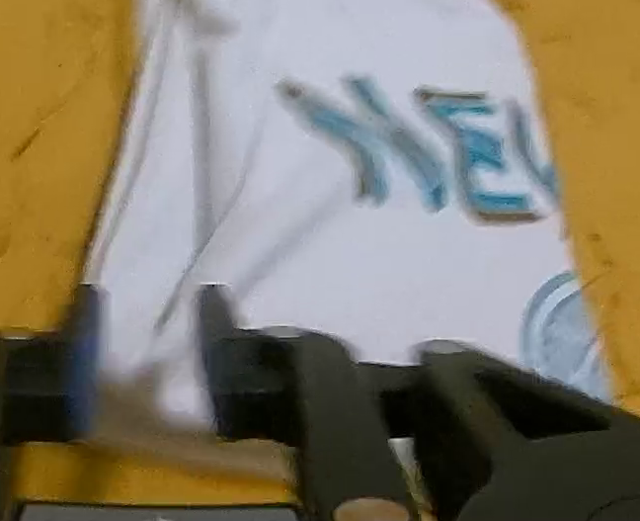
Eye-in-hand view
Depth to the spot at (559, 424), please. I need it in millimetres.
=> I'd estimate 90 millimeters.
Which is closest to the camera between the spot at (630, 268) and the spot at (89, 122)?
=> The spot at (89, 122), it seems.
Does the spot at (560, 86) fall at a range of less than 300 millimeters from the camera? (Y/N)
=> N.
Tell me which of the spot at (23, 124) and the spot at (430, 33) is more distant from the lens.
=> That's the spot at (430, 33).
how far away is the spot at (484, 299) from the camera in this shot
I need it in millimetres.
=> 279 millimeters, roughly.
